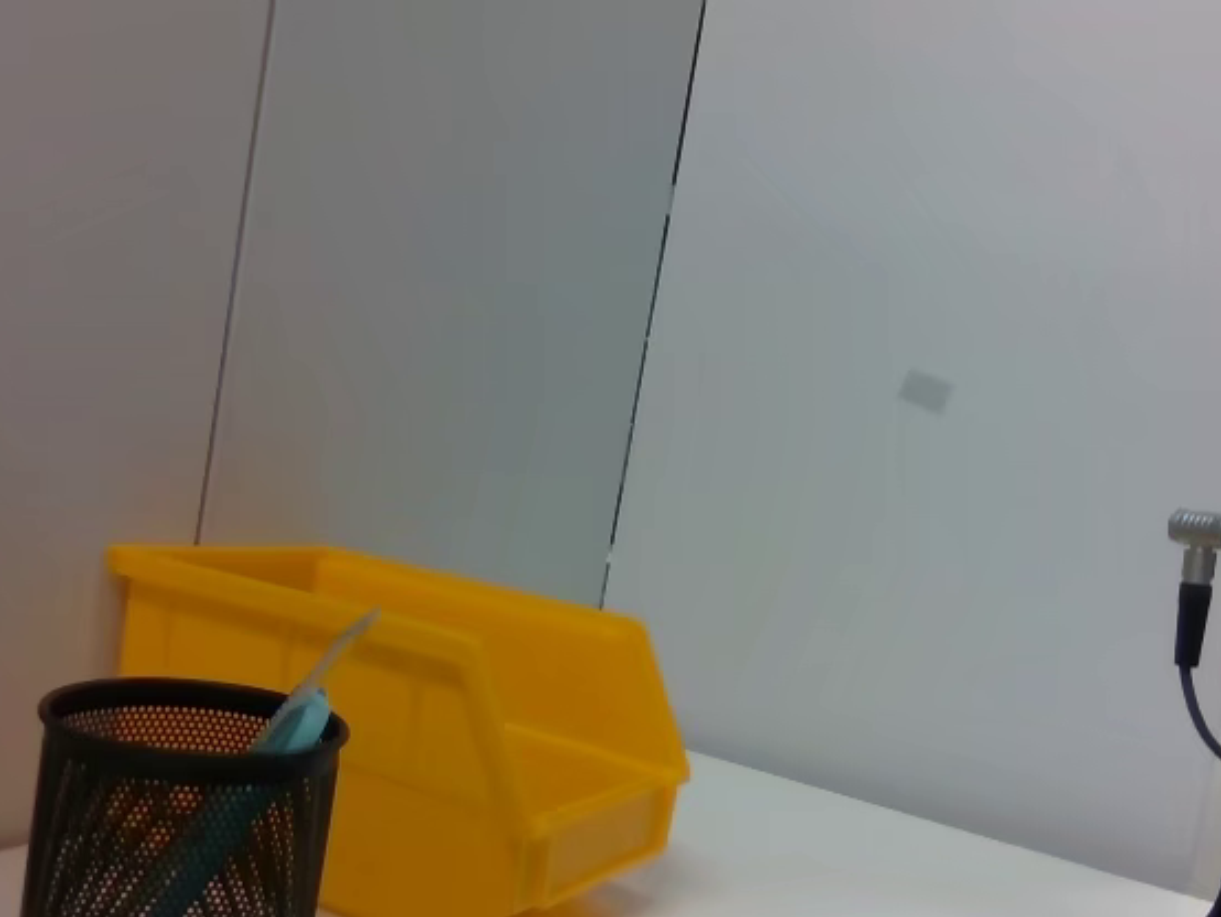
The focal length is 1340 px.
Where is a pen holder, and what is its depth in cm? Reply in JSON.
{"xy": [155, 788], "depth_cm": 33.3}
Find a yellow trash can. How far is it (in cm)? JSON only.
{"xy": [512, 766], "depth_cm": 46.2}
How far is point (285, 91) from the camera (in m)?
0.584
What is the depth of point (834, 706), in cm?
85.6
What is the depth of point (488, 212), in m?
0.727
